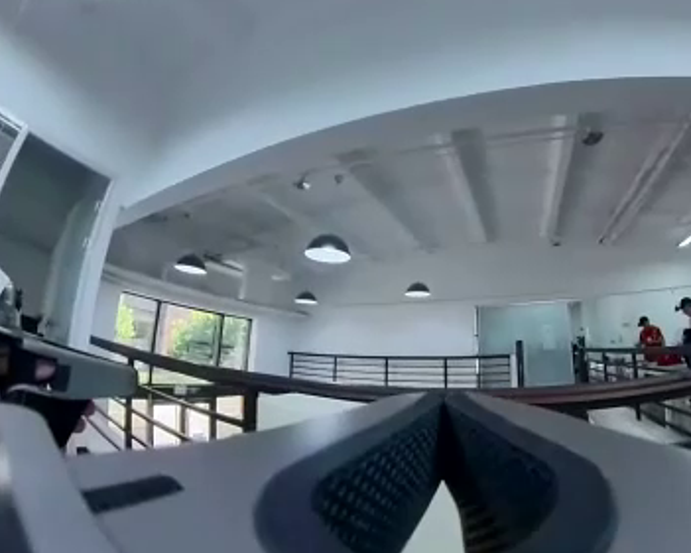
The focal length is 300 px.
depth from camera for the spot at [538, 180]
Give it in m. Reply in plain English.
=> 4.02 meters from the camera.
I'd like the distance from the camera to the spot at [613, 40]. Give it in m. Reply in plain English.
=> I'd estimate 0.77 meters.
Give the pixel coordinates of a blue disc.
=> I can't answer that: there isn't a blue disc in the photo.
